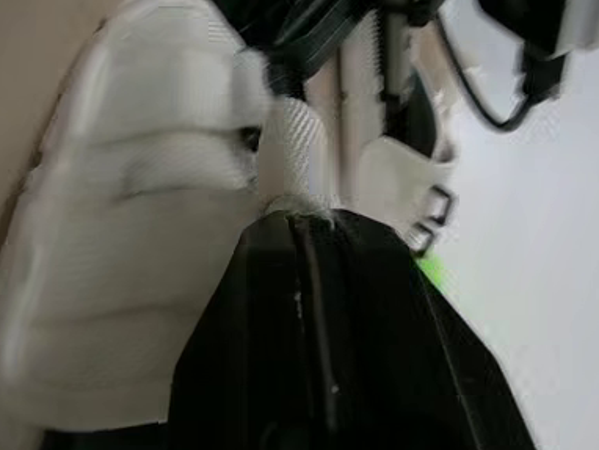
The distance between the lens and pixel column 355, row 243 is 7.7 cm.
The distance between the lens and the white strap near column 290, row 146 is 9.6 cm.
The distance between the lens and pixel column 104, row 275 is 10.7 cm.
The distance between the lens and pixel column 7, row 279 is 10.6 cm.
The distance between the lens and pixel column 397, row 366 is 6.3 cm.
